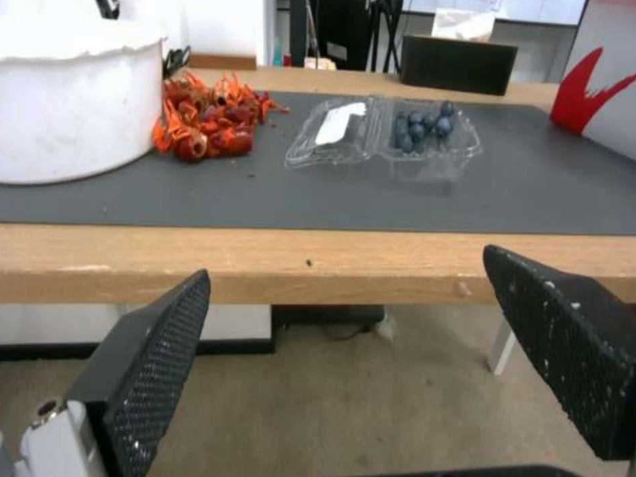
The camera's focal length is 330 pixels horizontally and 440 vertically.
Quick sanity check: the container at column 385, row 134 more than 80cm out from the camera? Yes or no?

no

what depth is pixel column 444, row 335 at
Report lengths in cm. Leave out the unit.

130.8

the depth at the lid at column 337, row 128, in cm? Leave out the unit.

39.0

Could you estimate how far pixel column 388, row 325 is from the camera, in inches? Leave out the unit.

50.3

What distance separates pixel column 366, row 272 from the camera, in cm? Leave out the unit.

24.6

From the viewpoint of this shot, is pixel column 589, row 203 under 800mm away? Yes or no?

yes

